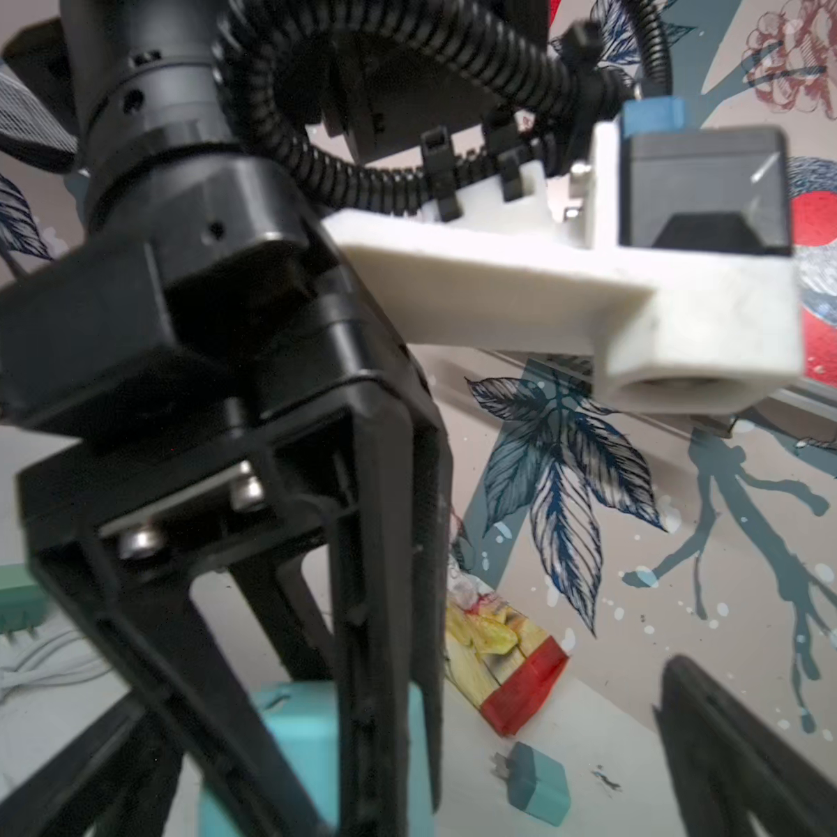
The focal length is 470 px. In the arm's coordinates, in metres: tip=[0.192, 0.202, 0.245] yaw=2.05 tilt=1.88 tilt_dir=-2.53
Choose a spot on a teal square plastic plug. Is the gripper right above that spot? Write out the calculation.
Teal square plastic plug: at (3, 594)
Spot straight below the gripper: (421, 679)
Error right in the picture ≈ -0.240 m
Error up in the picture ≈ 0.235 m
Picture right, in the arm's axes = (cos(yaw), sin(yaw)) = (cos(2.05), sin(2.05)) = (-0.461, 0.887)
Picture up, in the arm's axes = (-sin(yaw), cos(yaw)) = (-0.887, -0.461)
Move = error right × picture right + error up × picture up = -0.240 × (-0.461, 0.887) + 0.235 × (-0.887, -0.461) = (-0.098, -0.321) m
New position = tip + move = (0.192, 0.202) + (-0.098, -0.321) = (0.094, -0.119) m
Distance to move = √((-0.098)² + (-0.321)²) = 0.336 m
Lined up (within 0.02 m)? 0.336 ≥ 0.02, so no
